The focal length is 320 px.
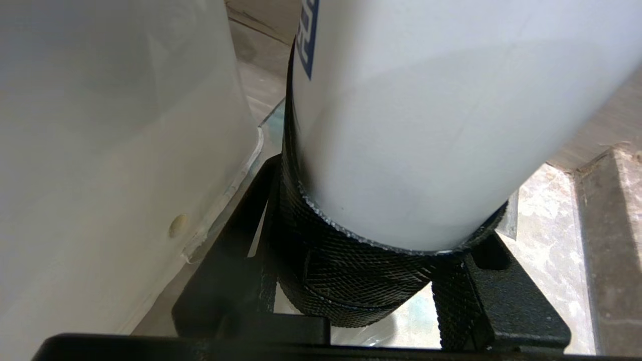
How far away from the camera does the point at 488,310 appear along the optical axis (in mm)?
71

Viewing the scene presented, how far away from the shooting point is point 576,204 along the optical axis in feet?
0.951

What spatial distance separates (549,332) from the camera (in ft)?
0.222

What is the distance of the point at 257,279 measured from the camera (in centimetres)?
7.5

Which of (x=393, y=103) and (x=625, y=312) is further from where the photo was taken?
(x=625, y=312)

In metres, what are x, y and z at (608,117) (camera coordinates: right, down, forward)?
(0.258, -0.058, 0.281)

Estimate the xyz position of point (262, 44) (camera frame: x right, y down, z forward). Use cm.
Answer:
(-6.8, -16.1, 37.7)

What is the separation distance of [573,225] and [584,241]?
1.6 centimetres

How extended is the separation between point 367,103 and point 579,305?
277 millimetres

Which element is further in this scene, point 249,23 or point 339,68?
point 249,23

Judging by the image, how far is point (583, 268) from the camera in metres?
0.251

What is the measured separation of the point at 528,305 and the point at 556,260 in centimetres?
22.9

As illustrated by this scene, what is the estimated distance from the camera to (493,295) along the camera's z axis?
74 mm

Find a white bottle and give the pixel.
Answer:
[426, 125]

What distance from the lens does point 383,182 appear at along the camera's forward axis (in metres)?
0.061

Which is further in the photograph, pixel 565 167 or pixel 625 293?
pixel 565 167

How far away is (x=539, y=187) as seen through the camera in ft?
0.961
